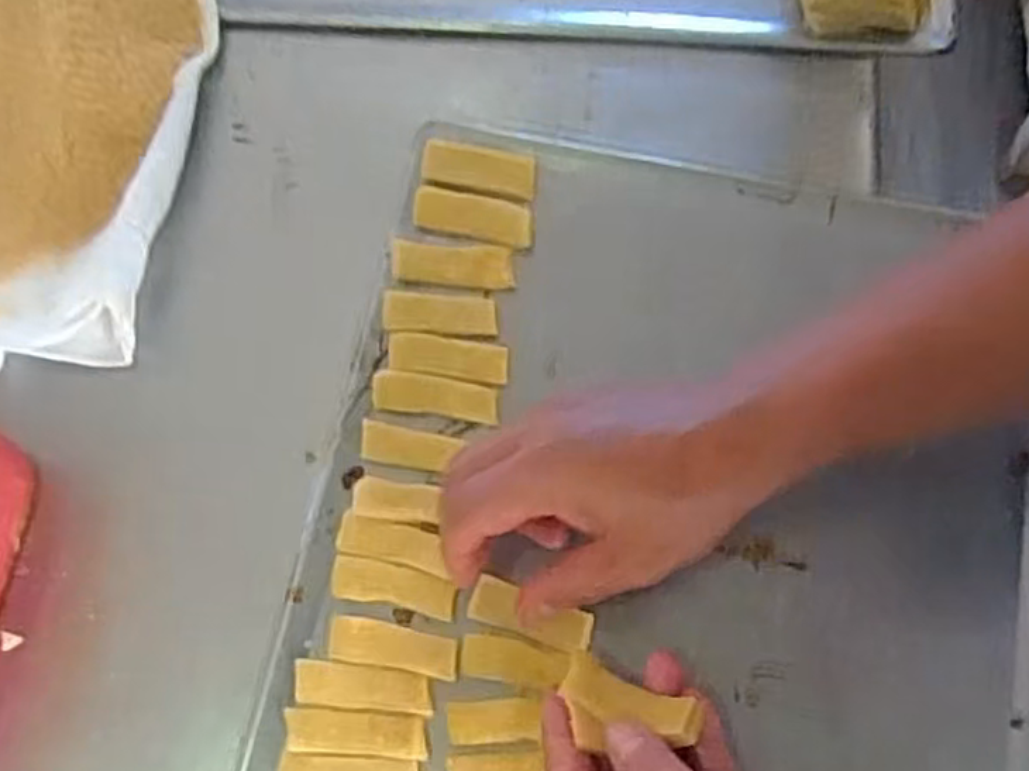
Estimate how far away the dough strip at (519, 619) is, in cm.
42.4
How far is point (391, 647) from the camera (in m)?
0.415
